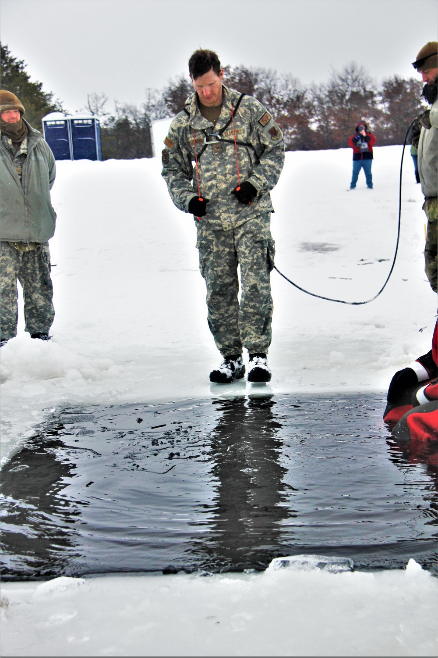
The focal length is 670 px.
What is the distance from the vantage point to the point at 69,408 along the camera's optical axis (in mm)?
3215

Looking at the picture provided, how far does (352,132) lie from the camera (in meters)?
15.3

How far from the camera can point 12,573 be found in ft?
5.13

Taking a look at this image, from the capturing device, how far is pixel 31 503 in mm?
2020

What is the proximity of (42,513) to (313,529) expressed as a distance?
31.1 inches

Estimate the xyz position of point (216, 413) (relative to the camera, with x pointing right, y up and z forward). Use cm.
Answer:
(-1, -38, 300)

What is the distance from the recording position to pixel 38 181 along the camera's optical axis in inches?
186

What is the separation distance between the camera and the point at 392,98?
38.4 ft

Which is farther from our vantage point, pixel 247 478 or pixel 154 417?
pixel 154 417

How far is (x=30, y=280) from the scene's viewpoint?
15.5 feet

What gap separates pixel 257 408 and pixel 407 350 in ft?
4.27

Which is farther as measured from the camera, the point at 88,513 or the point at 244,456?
the point at 244,456

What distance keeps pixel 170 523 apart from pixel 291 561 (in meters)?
0.41

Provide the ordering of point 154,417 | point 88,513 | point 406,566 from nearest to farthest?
1. point 406,566
2. point 88,513
3. point 154,417

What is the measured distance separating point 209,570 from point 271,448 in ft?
3.23

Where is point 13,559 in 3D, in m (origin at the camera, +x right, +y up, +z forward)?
(-0.51, -0.57, 1.65)

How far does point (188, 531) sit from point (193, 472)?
49 cm

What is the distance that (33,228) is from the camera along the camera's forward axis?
4.63 meters

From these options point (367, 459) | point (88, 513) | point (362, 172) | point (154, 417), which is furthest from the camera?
point (362, 172)

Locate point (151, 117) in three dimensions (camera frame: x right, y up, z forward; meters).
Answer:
(-1.68, 5.29, 16.73)

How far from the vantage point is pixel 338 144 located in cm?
1748

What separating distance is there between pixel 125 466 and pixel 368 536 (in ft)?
3.18
